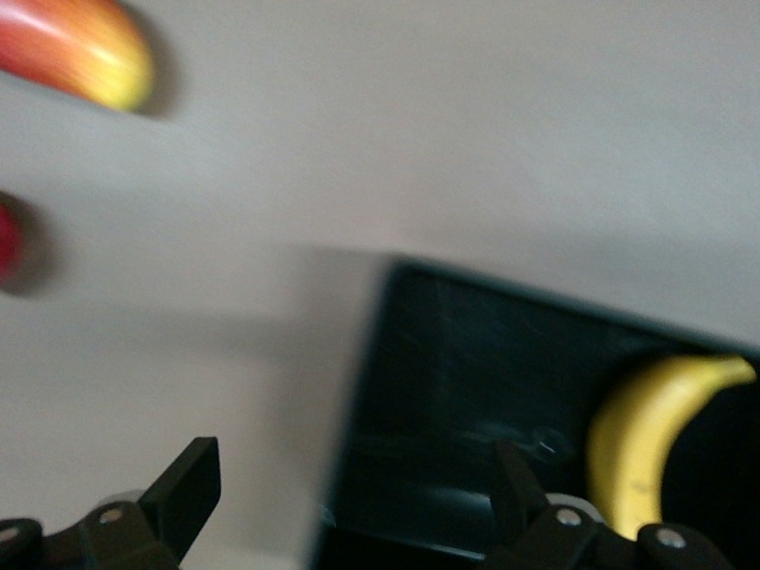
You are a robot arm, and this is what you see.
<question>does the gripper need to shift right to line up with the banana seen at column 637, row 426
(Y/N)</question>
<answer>Y.</answer>
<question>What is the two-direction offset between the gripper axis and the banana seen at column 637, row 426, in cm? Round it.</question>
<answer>Go 18 cm right and 4 cm down.</answer>
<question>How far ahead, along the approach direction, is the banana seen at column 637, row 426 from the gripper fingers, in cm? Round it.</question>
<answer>I'd say 14 cm.</answer>
